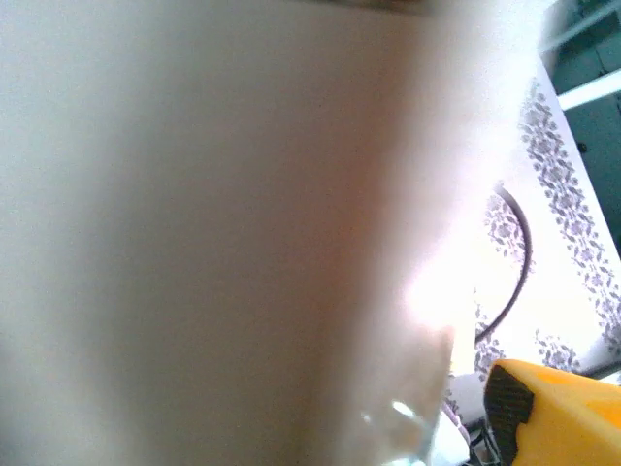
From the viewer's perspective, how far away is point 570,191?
0.74m

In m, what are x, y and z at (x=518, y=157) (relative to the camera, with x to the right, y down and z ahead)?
(0.409, -0.149, 0.721)

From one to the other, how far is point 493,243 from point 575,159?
9.75 inches

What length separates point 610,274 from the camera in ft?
2.44

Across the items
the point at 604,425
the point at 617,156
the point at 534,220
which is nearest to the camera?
the point at 604,425

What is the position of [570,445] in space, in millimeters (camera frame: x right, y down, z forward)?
(46, 36, 65)

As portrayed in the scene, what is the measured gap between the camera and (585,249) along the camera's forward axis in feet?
2.41

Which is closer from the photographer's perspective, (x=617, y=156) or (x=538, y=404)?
(x=538, y=404)

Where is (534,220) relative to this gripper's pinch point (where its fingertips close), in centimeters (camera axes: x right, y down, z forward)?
(43.6, -6.3, 62.5)

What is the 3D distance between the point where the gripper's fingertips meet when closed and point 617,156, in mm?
2266

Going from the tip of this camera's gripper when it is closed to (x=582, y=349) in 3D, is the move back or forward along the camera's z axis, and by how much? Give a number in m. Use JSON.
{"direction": "forward", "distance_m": 0.627}

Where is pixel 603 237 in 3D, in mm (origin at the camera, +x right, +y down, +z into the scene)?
(590, 2, 745)

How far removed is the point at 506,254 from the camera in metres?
0.71

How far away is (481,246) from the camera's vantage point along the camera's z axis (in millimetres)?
704

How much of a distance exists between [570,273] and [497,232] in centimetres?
16.8

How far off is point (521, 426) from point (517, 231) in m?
0.73

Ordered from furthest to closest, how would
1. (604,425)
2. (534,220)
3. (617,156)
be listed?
1. (617,156)
2. (534,220)
3. (604,425)

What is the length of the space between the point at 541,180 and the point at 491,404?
769mm

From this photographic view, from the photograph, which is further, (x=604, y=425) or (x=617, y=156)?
(x=617, y=156)

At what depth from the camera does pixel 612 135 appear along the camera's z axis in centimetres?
177.5

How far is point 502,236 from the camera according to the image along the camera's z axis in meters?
0.71

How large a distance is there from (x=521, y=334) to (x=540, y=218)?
0.22m

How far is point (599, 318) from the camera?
73.2cm

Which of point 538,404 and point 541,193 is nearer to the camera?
point 538,404

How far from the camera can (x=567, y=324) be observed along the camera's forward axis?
71.7 cm

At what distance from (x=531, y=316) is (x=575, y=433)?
0.75 metres
